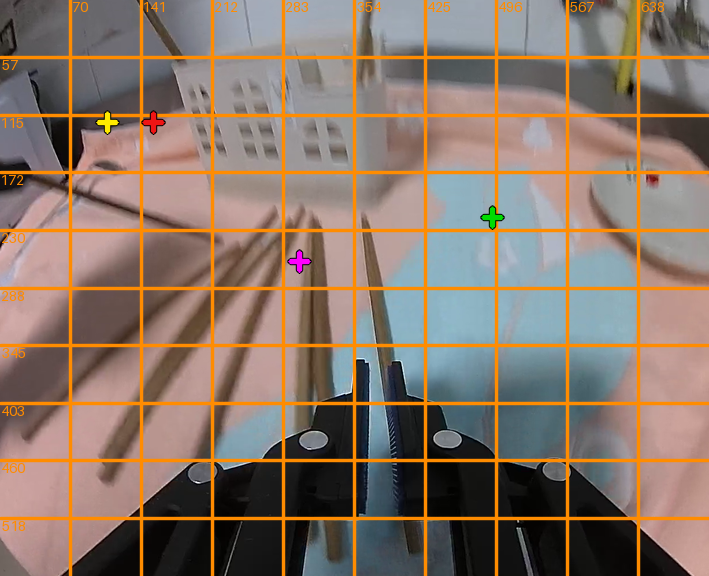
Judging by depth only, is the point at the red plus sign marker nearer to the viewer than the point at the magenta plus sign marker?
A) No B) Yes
A

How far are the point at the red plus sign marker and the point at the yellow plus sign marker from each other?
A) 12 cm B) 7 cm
A

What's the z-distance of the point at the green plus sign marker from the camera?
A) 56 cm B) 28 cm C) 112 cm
B

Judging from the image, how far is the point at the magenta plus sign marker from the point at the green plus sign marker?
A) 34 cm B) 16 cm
B

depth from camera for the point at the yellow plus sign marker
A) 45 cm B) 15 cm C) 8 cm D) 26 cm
A

